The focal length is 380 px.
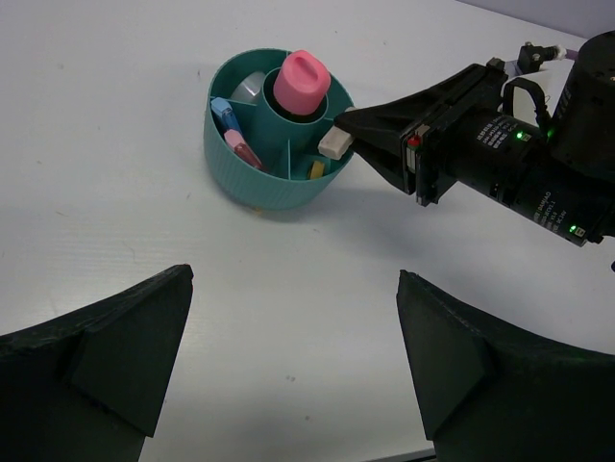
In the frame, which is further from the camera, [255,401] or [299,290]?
[299,290]

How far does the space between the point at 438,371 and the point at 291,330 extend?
0.964 ft

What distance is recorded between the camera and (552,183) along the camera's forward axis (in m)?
0.229

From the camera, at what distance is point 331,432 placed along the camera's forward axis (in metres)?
0.364

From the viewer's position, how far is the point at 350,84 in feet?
1.712

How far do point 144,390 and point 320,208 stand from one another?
1.140 feet

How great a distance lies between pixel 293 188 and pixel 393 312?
0.191m

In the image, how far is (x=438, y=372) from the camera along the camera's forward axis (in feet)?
0.332

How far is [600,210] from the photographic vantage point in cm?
21.6

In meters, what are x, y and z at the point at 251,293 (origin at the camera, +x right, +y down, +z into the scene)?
(-0.057, 0.059, 0.383)

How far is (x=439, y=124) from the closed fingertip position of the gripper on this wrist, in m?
0.175

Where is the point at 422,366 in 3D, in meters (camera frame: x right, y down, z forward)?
(0.035, 0.040, 0.116)

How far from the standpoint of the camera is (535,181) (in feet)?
0.771

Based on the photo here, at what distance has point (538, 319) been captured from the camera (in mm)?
497

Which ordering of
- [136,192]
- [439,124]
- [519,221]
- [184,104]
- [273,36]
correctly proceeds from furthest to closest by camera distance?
[519,221] > [273,36] > [184,104] > [136,192] > [439,124]

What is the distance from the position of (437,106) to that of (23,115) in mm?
385

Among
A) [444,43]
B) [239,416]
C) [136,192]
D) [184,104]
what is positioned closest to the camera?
[239,416]

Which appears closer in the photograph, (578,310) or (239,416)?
(239,416)

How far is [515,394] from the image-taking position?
64 mm

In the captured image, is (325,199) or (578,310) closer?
(325,199)

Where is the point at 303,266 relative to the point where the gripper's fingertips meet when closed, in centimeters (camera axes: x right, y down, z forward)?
(0.1, 1.8, 26.2)

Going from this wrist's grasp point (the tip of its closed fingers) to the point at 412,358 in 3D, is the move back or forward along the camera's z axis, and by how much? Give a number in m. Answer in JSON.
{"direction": "back", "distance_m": 0.024}

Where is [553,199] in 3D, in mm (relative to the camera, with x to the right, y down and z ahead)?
(152, -21, 230)

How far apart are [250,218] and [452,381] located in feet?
1.104

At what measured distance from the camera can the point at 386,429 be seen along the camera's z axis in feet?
1.256

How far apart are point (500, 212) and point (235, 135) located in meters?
0.402

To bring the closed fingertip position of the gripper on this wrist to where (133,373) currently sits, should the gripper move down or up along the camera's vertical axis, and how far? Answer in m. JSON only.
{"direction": "down", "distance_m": 0.021}
